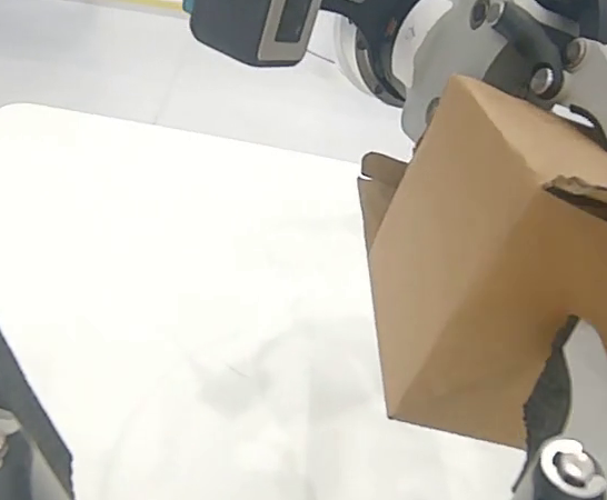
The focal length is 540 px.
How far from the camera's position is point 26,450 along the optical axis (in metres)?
0.076

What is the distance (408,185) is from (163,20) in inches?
113.18

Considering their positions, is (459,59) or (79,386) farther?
(79,386)

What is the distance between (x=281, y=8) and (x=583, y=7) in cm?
9.7

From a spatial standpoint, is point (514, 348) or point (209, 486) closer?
point (514, 348)

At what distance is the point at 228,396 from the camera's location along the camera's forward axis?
367mm

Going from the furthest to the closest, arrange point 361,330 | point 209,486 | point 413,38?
1. point 361,330
2. point 209,486
3. point 413,38

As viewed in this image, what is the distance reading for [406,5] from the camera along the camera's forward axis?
246mm

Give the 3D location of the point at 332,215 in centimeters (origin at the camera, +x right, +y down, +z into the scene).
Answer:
(3.1, -3.6, 57.4)

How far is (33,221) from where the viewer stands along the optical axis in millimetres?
465

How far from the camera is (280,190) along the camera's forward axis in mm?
586

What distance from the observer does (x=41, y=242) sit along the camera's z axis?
1.468 ft

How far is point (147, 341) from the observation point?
390mm

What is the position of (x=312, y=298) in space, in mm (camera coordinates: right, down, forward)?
(8, 43, 466)

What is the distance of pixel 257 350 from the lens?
406 mm

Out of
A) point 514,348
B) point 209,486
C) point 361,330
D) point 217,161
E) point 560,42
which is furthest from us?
point 217,161

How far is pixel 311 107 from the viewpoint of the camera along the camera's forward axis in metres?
2.239

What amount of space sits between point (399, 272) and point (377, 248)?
2.8cm

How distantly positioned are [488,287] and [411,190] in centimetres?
6.2

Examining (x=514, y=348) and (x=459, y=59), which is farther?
(x=459, y=59)

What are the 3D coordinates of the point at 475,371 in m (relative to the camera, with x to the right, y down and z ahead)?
(0.044, 0.031, 0.136)

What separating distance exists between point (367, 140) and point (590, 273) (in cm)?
204.1

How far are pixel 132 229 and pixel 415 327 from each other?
0.389m
